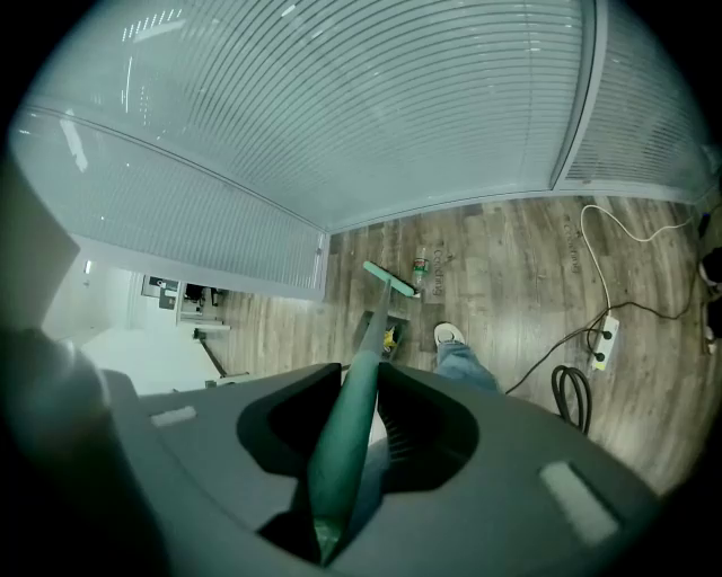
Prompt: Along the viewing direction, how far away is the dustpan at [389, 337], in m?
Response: The camera is 0.750m from the dustpan at [389, 337].

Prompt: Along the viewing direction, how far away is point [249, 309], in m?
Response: The camera is 1.702m from point [249, 309].

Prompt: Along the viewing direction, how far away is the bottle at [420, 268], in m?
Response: The camera is 0.698m from the bottle at [420, 268].

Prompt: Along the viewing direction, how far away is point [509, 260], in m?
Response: The camera is 0.554m from point [509, 260].

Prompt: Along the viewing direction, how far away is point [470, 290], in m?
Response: The camera is 0.624m from point [470, 290].

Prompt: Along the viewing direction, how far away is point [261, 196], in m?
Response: The camera is 0.712m from point [261, 196].

